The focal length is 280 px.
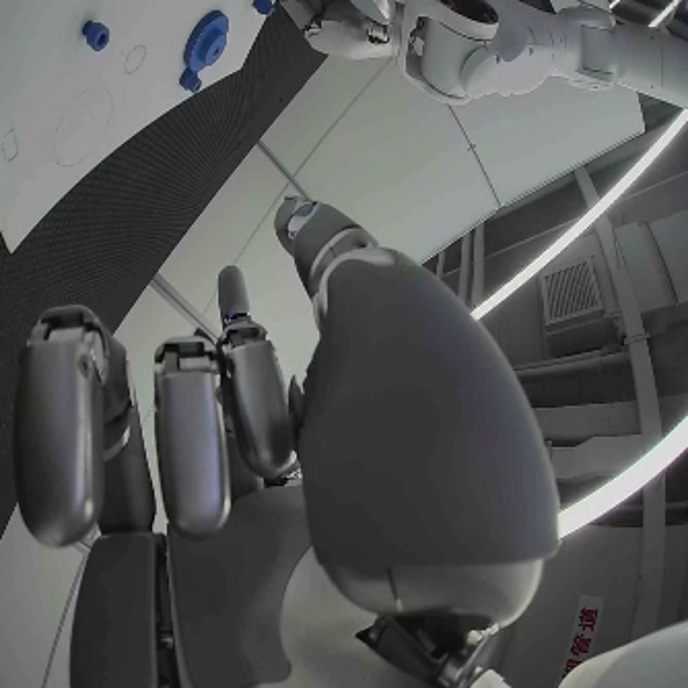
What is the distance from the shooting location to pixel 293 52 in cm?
56.3

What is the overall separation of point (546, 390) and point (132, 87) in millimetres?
3199

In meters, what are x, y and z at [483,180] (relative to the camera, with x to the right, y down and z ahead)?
(0.870, -0.780, 1.490)

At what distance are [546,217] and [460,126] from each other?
3.028 m

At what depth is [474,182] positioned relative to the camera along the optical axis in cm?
150.7

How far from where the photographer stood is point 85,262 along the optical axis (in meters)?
0.277

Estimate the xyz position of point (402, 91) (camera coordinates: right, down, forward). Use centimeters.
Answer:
(36.2, -112.0, 130.5)

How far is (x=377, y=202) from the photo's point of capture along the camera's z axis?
5.486 ft

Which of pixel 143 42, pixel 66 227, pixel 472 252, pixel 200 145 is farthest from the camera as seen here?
pixel 472 252

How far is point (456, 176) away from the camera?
4.955ft

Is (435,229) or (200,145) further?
(435,229)

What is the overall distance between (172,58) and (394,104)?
152.8 centimetres

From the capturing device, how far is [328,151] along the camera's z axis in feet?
5.113

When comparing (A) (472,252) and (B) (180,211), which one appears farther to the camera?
(A) (472,252)

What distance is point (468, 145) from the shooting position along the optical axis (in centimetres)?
139.5

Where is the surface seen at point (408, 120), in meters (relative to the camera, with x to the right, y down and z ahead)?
(0.400, -1.017, 1.390)

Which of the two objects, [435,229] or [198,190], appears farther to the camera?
[435,229]

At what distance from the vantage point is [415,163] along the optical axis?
59.83 inches

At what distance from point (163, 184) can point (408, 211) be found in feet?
5.041

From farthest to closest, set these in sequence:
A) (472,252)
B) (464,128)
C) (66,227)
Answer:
(472,252)
(464,128)
(66,227)

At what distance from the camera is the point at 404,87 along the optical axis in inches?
50.32

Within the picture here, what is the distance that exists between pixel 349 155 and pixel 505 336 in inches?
87.65

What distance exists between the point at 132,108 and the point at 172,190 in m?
0.336
